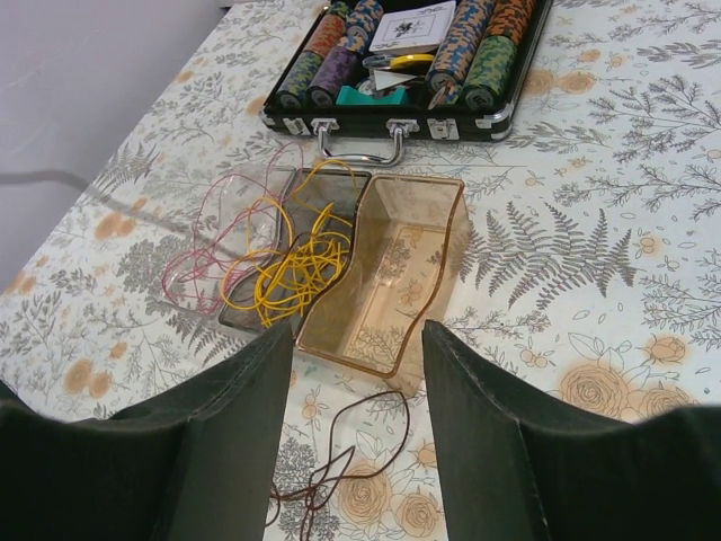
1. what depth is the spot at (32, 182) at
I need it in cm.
66.4
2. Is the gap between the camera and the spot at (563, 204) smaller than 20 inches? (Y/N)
Y.
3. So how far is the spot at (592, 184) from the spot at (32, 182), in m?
0.756
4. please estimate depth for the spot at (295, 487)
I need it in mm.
335
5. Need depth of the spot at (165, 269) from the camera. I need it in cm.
51.5
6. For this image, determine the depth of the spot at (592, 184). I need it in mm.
366
